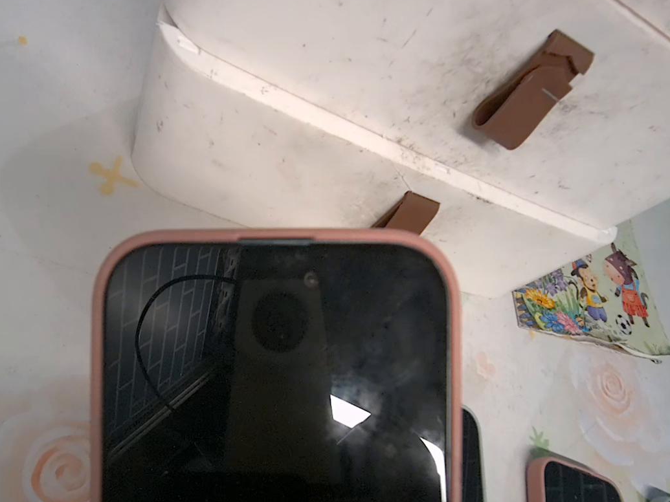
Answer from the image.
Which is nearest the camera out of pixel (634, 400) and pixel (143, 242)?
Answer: Pixel (143, 242)
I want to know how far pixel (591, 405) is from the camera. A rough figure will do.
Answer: 34 centimeters
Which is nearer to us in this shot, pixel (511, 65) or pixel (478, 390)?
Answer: Pixel (511, 65)
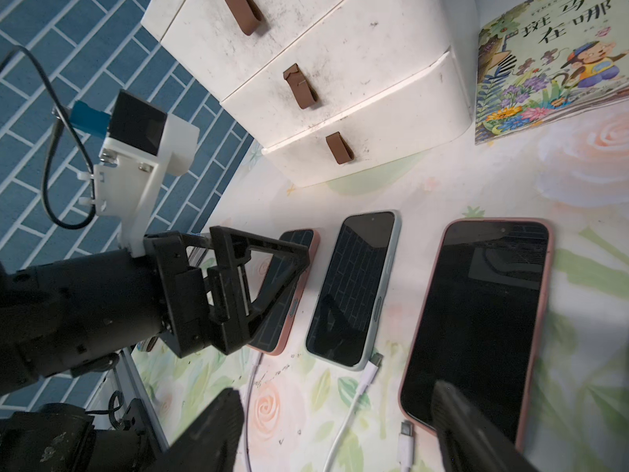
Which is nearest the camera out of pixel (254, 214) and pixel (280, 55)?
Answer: Pixel (280, 55)
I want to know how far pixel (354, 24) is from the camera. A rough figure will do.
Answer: 22 centimeters
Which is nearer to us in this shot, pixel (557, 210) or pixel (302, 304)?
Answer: Pixel (557, 210)
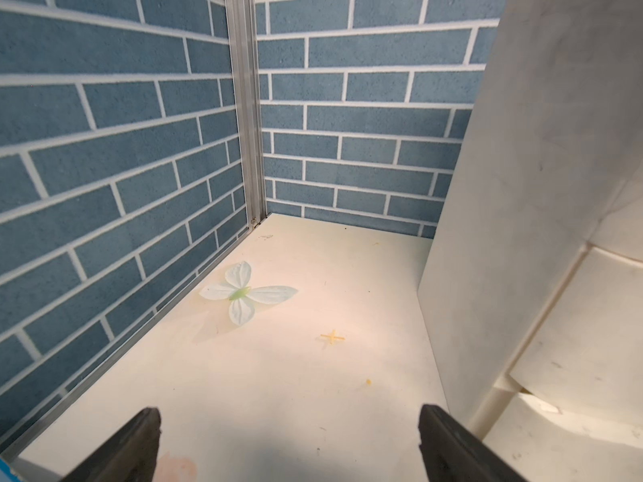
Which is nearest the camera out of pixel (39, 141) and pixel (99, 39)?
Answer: Pixel (39, 141)
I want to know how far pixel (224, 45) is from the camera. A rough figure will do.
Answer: 40 centimeters
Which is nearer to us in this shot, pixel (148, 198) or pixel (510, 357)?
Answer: Pixel (510, 357)
